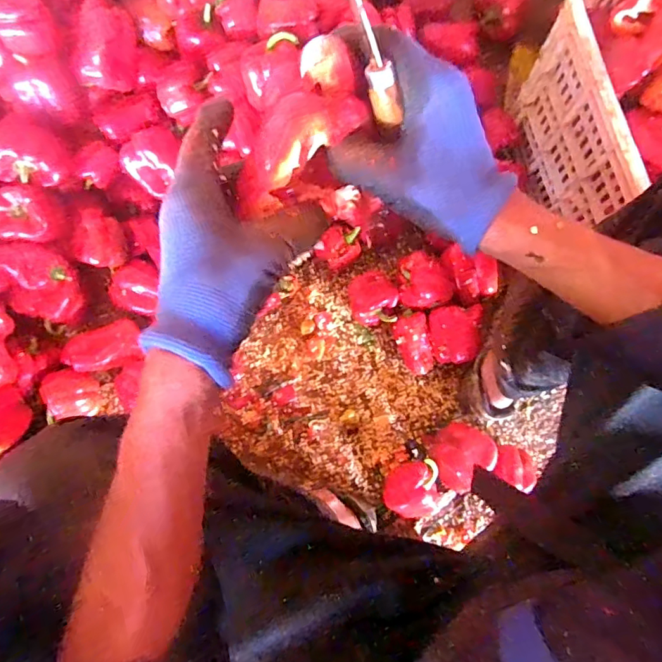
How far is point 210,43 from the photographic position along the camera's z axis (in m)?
0.726

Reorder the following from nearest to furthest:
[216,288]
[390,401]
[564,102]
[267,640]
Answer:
[216,288], [267,640], [564,102], [390,401]

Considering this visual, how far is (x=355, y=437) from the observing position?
0.783m

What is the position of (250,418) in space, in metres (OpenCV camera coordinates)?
(-0.128, 0.141, 0.785)

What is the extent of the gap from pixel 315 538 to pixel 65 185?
62.2 cm

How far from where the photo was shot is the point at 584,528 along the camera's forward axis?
0.392 meters

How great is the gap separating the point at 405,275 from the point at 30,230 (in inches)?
21.80

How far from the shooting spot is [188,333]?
264mm

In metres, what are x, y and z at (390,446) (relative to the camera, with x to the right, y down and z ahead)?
(0.097, 0.185, 0.781)

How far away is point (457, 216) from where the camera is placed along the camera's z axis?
0.974 feet

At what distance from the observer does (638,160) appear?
532mm

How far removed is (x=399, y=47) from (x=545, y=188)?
0.593 metres

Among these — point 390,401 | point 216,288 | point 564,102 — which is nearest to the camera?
point 216,288

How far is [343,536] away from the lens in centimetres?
41.8

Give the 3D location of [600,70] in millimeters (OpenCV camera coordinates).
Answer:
(316, -304, 553)

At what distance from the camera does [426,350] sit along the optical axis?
77.1cm

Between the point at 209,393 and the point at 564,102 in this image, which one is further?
the point at 564,102

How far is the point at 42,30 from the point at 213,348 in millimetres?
633

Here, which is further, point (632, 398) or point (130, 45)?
point (130, 45)

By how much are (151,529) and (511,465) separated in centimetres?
59.0

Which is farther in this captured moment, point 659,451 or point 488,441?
point 488,441

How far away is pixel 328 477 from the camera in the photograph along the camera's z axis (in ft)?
2.540

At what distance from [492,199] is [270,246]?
0.136m
